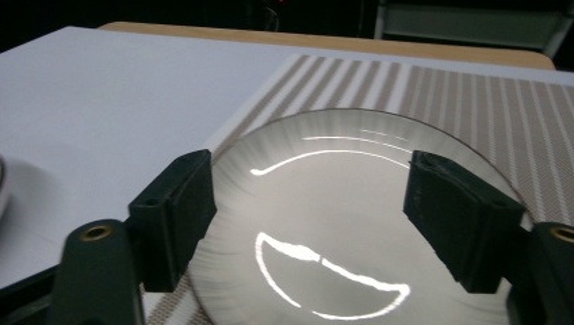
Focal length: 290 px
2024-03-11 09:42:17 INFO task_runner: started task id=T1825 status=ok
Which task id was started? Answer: The task id started was T1825.
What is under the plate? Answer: A striped placemat or cloth is under the plate.
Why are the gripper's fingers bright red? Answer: They aren't red; the gripper's fingers are black.
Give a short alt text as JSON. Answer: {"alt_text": "A shiny round plate between two black gripper fingers on a table"}
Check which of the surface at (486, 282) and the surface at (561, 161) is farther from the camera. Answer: surface at (561, 161)
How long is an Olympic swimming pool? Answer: 50 metres
